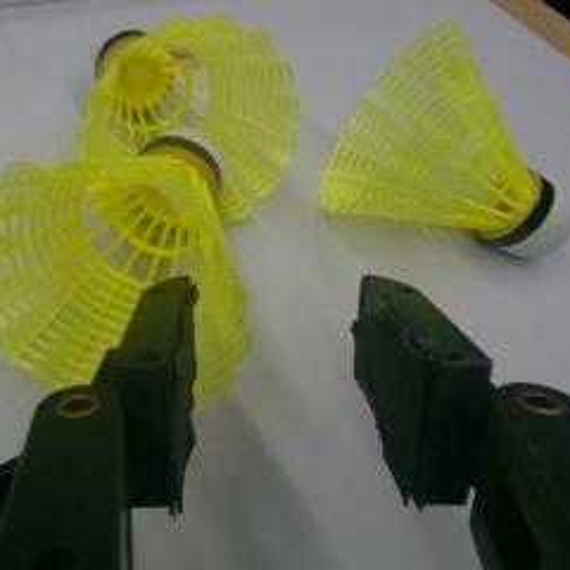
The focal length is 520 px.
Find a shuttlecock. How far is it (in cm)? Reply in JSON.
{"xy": [153, 70], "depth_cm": 16.3}
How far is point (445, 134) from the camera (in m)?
0.180
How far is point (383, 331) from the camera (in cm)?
9.0
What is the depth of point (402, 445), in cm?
8.1
